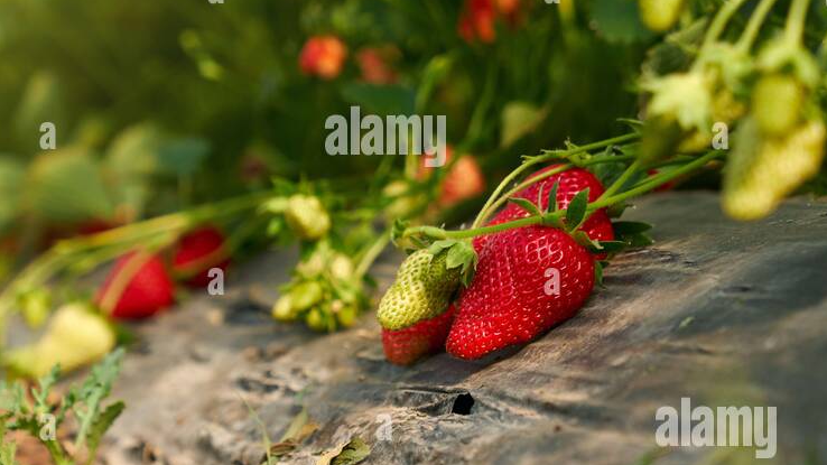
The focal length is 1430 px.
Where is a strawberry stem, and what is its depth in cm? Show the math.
Position in the image: (561, 213)
Endpoints: (401, 240), (722, 155)
Size in pixels = sqrt((722 - 401)^2 + (240 - 155)^2) = 332 px
Physical size: about 8.3 cm
Depth = focal length * physical size / size in pixels = 1430 * 8.3 / 332 = 35.8 cm
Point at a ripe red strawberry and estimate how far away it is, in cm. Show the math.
Position in the image: (520, 289)
Endpoints: (447, 351), (576, 242)
Size in pixels = sqrt((576 - 447)^2 + (351 - 242)^2) = 169 px
Physical size: about 4.3 cm
Depth = focal length * physical size / size in pixels = 1430 * 4.3 / 169 = 36.4 cm
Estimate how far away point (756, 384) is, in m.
0.297
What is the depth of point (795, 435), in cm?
28.2
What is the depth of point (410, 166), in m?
0.478
